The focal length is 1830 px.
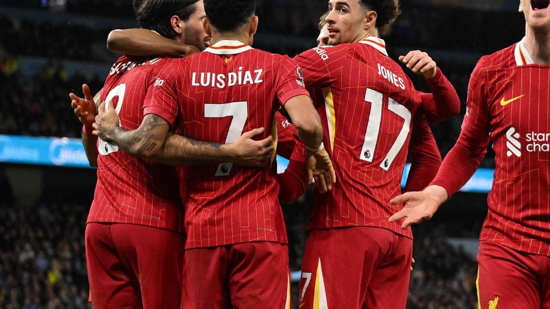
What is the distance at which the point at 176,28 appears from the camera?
10.5 metres

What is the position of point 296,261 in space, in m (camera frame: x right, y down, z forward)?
(0.62, 3.12, 53.03)

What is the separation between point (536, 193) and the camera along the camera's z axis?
8960 millimetres

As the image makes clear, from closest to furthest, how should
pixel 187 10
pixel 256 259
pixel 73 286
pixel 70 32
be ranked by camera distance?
1. pixel 256 259
2. pixel 187 10
3. pixel 73 286
4. pixel 70 32

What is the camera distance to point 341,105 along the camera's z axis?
9.72 m

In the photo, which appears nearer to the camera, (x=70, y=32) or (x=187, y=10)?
(x=187, y=10)

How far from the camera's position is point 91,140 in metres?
10.9

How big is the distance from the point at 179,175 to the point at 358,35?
4.33ft

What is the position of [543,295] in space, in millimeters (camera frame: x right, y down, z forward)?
(1314, 692, 8937)

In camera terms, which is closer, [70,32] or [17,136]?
[17,136]

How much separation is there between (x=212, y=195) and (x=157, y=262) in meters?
0.67

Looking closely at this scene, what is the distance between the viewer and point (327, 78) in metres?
9.74

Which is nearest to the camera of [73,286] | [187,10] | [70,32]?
[187,10]

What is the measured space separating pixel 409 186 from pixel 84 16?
52.1 m

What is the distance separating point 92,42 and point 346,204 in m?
52.5

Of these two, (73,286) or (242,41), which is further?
(73,286)

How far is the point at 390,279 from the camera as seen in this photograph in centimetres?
970

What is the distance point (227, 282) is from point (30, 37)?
1982 inches

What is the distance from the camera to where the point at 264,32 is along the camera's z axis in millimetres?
66193

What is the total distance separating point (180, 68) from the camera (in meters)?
9.26

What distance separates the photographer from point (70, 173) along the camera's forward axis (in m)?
57.9

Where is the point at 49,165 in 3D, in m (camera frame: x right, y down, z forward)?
(-7.05, 0.34, 57.20)

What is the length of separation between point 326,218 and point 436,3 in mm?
62858
